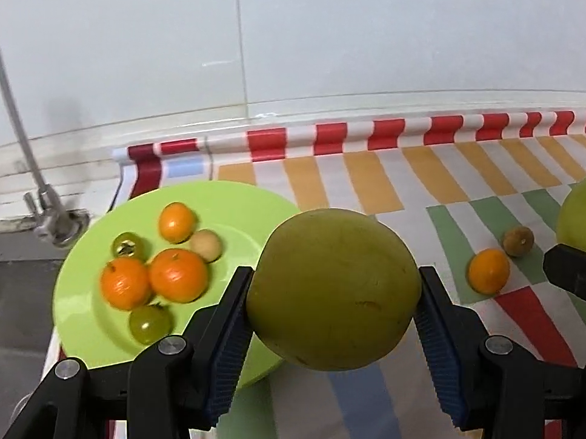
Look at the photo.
Which is the closer of the two, the brownish little fruit at x=518, y=241 or the striped cloth?
the striped cloth
Which is the closer of the two, the loose tangerine or the big yellow-green fruit at x=333, y=289?
the big yellow-green fruit
Which is the closer of the two, the pale round fruit at x=206, y=245 or the green plate?
the pale round fruit
Tell me the width of the big yellow-green fruit at x=333, y=289 in the real world.
4.3 cm
